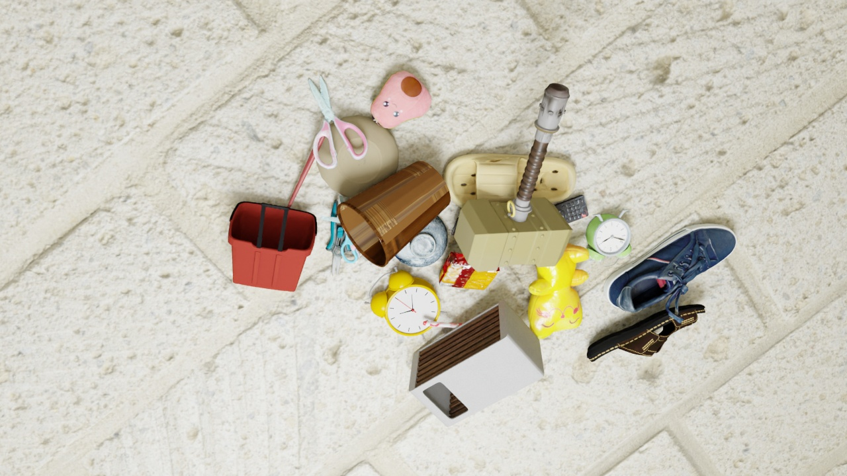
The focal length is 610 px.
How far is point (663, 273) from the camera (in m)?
1.167
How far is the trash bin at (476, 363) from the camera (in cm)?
116.8
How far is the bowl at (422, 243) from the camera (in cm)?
114.8
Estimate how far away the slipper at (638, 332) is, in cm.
126.8
